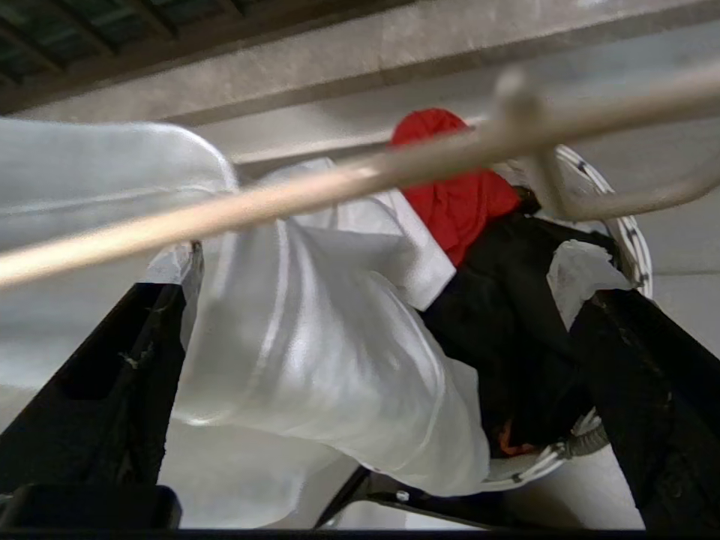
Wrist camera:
**From where this photo was taken, how far away is the black garment located at (510,314)?**
465 mm

**What's nearer the camera in this picture, the spot at (703,31) or the basket located at (630,248)?**
The basket located at (630,248)

**Of the two, the red cloth located at (458,188) and the spot at (481,62), which is closest to the camera?**
The red cloth located at (458,188)

**If I'm looking through this camera, how far away is the spot at (439,28)?**
627 mm

**What's the camera depth reading for the spot at (91,94)?**
889 mm

**Tell me the distance between the camera and the spot at (63,73).**
850 mm

